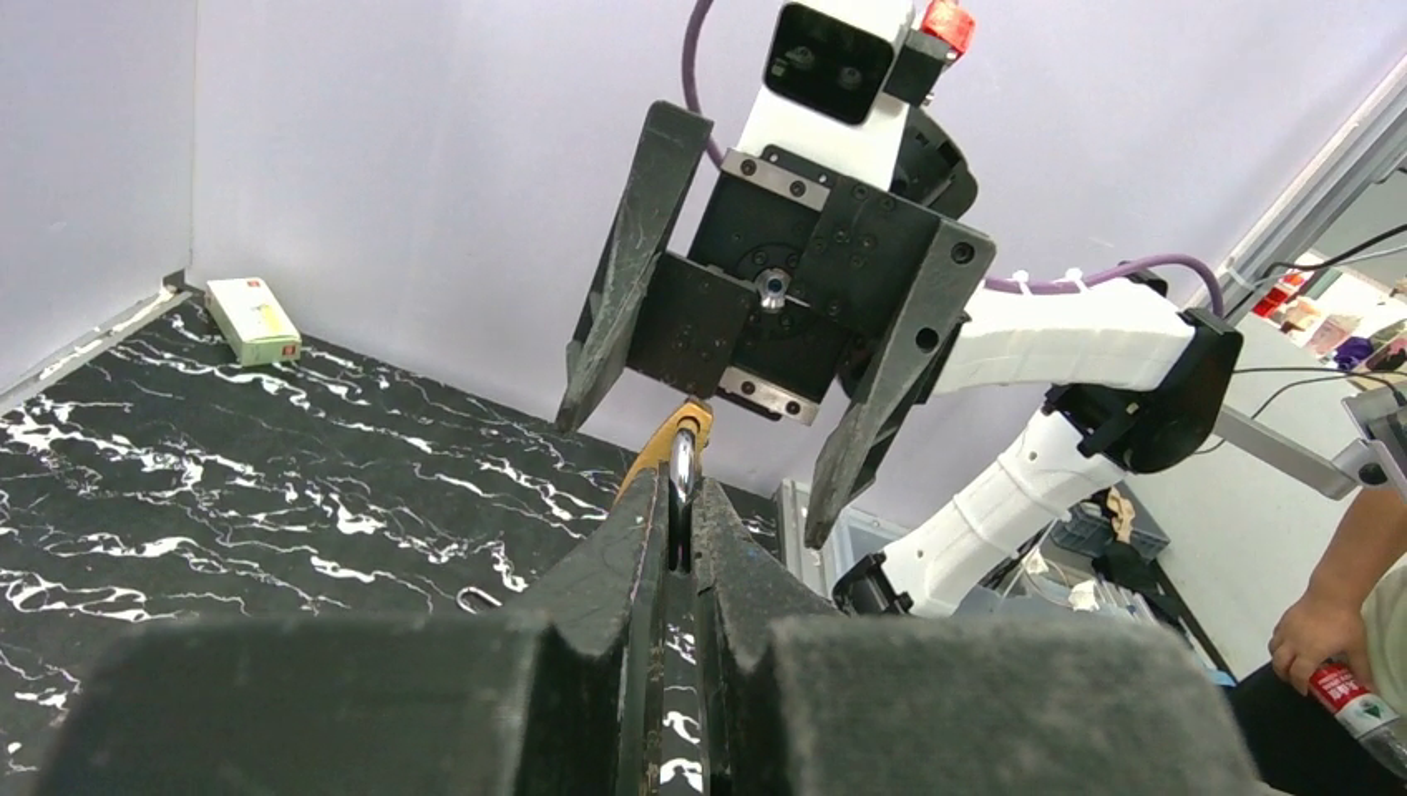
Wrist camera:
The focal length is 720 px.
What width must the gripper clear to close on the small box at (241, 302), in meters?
Roughly 0.06 meters.
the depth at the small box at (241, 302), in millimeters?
Maybe 749 millimeters.
